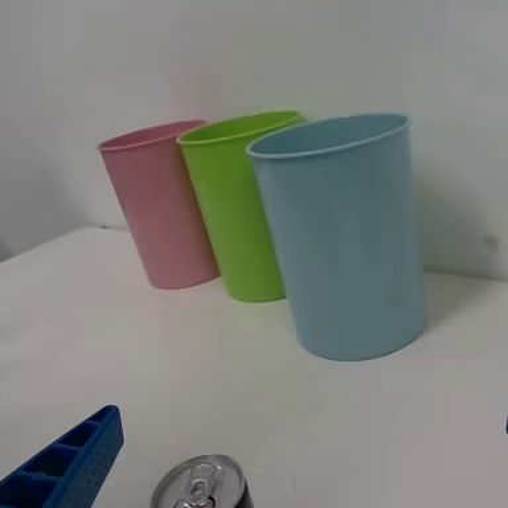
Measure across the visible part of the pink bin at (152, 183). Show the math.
Real size ≈ 26.2 cm
Edges: (150, 128), (181, 286)
Apparent size = √((181 - 150)² + (286 - 128)²) = 161 px
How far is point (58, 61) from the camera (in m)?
0.982
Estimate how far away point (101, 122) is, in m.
0.990
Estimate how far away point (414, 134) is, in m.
0.626
